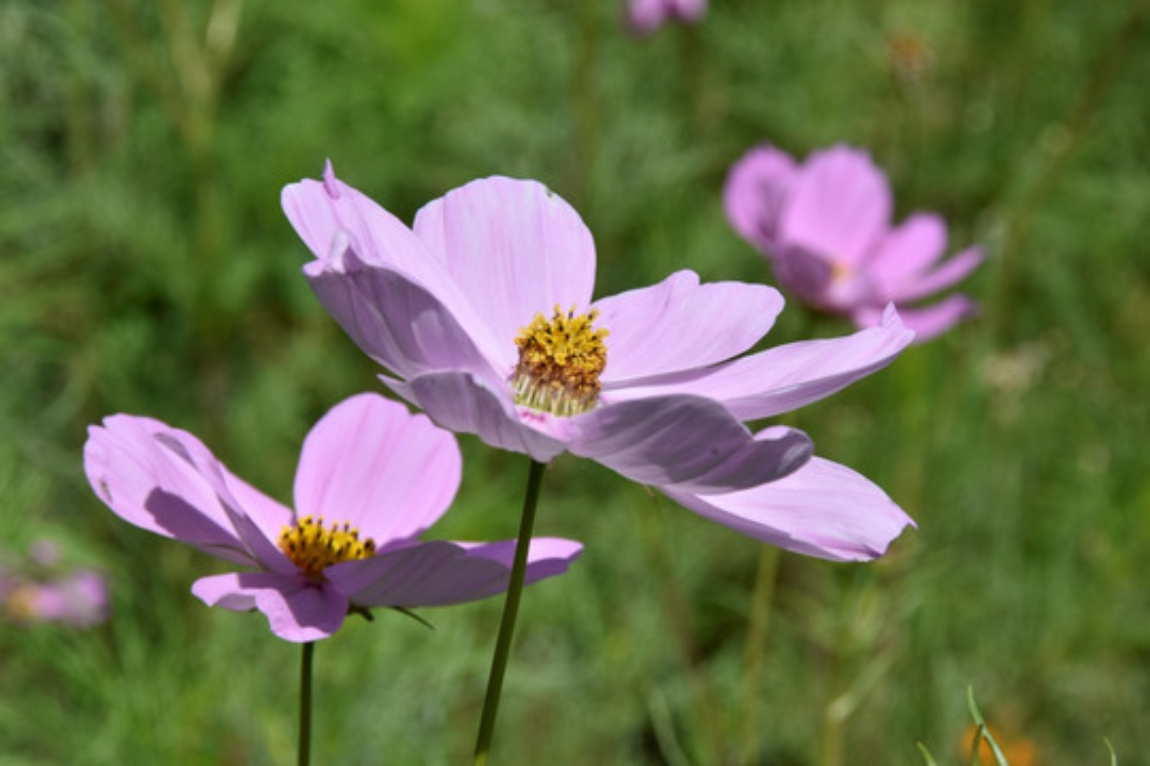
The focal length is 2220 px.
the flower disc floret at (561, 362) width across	1.2 centimeters
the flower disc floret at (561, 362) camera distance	25.5 centimeters
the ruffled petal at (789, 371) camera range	24.1 centimeters
